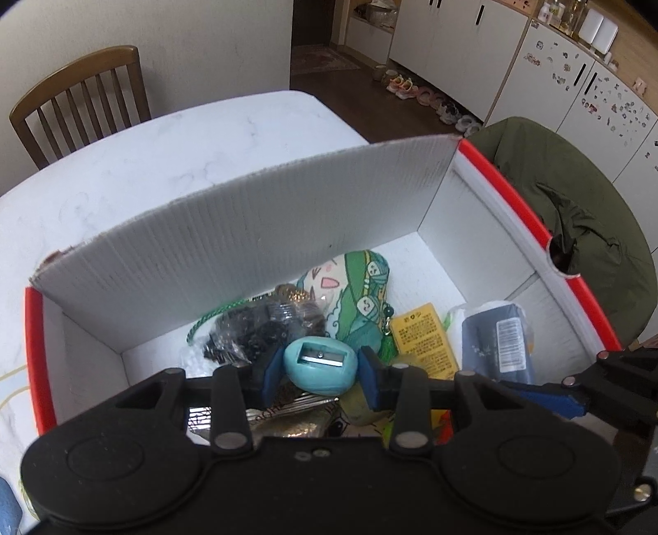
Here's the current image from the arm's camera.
I'm checking: the point at (376,403) further than 7 centimetres from the camera? -> Yes.
checking depth order, the point at (516,165) or the point at (272,277) nearer the camera? -> point at (272,277)
Say how much deeper the point at (429,195) sits than the point at (172,285). [centimetres] -> 5.8
How much distance lies between the point at (172,285) and the point at (376,403), point to point (centimetres)? -> 13.4
Find the depth of the point at (300,23). [centimetres] -> 199.6
How far from the camera would you say the point at (429,416) is (centimetres)? -> 7.0
